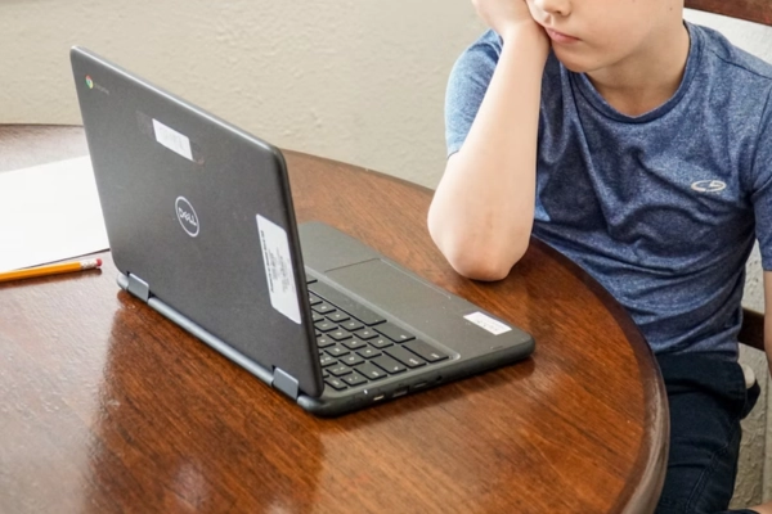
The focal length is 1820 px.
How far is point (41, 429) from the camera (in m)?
1.362
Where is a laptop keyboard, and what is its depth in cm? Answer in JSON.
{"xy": [362, 341], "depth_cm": 144.5}
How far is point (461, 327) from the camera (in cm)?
148.1
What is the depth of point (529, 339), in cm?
145.7
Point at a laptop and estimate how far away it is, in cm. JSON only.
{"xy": [264, 258], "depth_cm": 134.0}
